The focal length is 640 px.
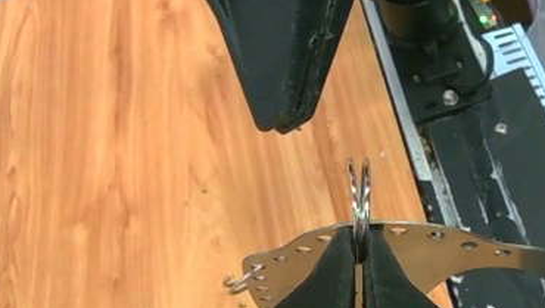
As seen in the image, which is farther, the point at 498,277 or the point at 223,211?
the point at 223,211

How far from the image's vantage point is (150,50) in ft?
2.23

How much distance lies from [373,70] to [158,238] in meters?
0.24

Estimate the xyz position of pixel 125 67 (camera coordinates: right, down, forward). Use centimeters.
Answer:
(-14.7, -8.9, 67.8)

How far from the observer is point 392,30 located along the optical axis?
21.65 inches

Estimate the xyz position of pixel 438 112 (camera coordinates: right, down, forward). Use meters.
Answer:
(0.140, -0.035, 0.522)

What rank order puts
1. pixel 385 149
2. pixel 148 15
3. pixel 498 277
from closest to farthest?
pixel 498 277
pixel 385 149
pixel 148 15

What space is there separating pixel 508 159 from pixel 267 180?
202 millimetres

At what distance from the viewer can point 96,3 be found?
746 mm

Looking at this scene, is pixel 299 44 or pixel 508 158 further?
pixel 508 158

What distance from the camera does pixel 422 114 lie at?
52.7 cm

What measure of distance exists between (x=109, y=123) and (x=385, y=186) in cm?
28.6

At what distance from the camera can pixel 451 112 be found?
20.48 inches

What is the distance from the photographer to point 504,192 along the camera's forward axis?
0.47 meters

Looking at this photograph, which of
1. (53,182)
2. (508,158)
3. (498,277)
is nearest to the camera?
(498,277)

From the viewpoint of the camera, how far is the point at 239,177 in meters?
0.56

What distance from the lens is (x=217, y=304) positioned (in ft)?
1.66

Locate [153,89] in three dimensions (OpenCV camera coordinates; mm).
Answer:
(-114, -64, 649)

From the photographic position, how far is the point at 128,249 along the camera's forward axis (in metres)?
0.56

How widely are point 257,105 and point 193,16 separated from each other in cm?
56.3

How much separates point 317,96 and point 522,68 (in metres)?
0.44

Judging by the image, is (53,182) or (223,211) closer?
(223,211)

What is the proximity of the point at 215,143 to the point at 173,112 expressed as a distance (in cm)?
6.4
